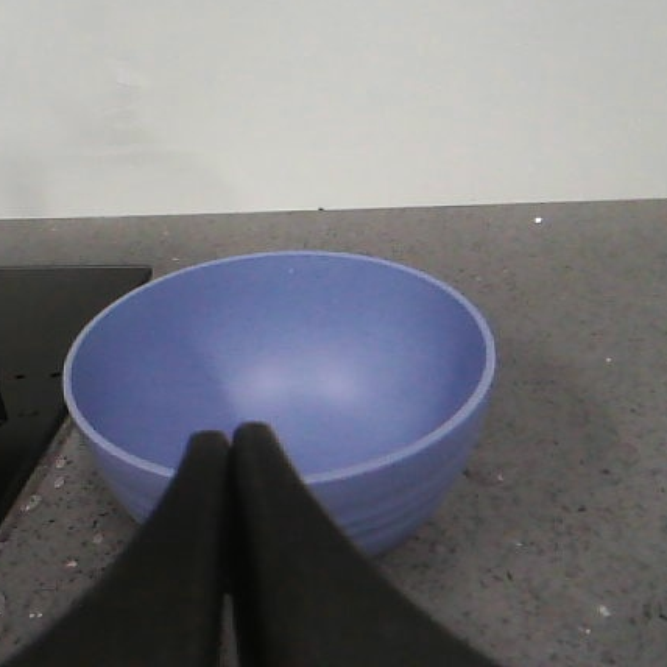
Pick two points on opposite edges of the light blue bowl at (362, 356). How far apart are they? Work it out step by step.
Actual size ≈ 13.9 cm
Edge pixels: (66, 361), (478, 420)
Size in pixels = √((478 − 66)² + (420 − 361)²) = 416 px
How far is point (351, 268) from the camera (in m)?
0.326
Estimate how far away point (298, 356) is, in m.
0.341
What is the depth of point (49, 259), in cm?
53.9
